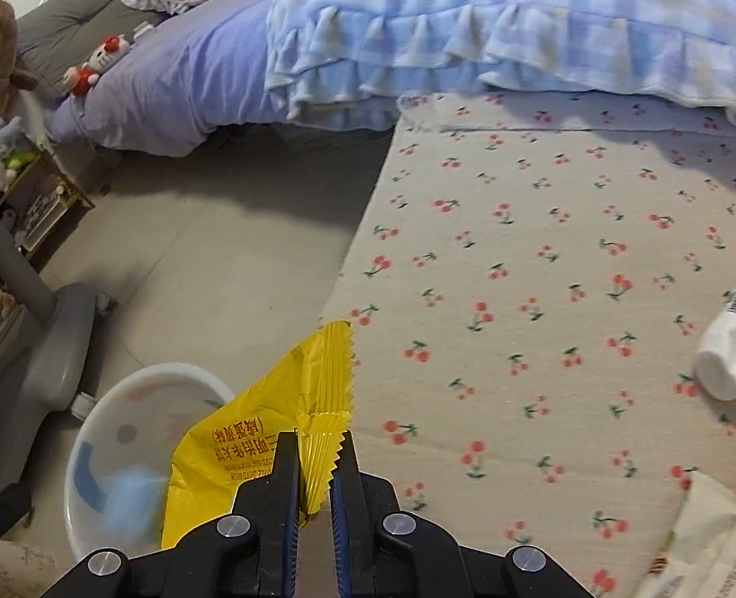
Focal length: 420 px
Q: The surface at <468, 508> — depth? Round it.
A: 17 centimeters
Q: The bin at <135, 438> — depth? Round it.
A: 32 centimeters
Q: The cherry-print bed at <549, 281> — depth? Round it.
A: 23 centimeters
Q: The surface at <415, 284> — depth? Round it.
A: 26 centimeters
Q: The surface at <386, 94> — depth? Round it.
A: 39 centimeters
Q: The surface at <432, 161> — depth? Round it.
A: 31 centimeters
